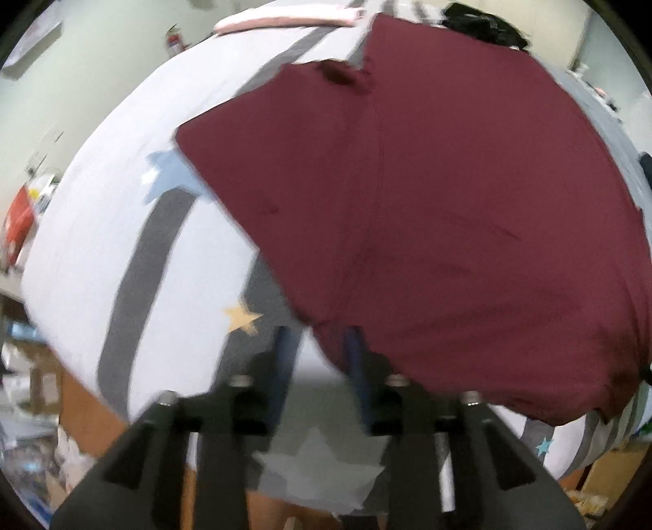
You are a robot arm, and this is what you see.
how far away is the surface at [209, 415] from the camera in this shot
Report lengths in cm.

approx. 6.1 cm

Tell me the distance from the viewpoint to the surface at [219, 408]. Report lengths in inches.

approx. 2.5 in

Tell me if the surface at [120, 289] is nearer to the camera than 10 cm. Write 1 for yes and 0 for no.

0

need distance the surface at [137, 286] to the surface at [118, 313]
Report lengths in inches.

approx. 1.1 in

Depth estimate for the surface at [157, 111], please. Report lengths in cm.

approx. 26.3 cm

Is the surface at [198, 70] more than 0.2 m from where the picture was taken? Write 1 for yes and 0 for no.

1

